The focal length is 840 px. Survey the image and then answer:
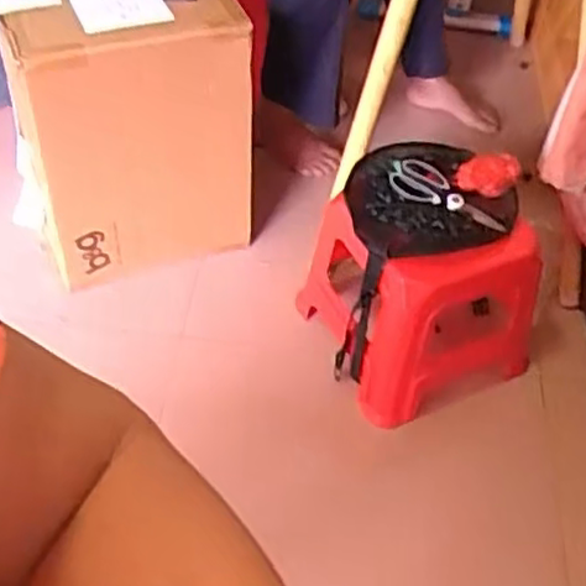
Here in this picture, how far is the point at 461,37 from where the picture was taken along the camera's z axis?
2.187 m

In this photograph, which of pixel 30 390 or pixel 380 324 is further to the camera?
pixel 380 324

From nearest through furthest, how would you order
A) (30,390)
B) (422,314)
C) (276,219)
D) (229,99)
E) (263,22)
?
(30,390) < (422,314) < (229,99) < (263,22) < (276,219)

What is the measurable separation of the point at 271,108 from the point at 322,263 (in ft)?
1.363

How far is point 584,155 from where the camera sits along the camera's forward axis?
1218 mm

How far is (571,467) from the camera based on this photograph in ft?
4.369

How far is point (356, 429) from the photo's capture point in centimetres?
146.3

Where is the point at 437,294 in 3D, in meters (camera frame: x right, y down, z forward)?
(0.202, 0.002, 1.169)

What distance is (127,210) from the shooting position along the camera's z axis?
146.3cm

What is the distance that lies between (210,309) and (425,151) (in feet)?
1.624

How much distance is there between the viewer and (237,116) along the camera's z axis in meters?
1.368

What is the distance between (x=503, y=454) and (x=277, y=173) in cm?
72.8

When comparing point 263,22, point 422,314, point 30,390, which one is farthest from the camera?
point 263,22

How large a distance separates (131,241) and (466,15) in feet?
3.753

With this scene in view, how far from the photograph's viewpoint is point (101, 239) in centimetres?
143.4

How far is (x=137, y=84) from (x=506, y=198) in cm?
60.6

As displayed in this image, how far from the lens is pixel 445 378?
129.8cm

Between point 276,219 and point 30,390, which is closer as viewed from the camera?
point 30,390

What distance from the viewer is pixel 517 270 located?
118.1 centimetres

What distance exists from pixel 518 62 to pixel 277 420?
1152 millimetres

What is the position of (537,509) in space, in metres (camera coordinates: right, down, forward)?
(0.394, 0.349, 1.356)

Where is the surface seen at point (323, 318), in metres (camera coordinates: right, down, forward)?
(0.052, 0.043, 1.429)

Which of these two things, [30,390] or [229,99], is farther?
[229,99]
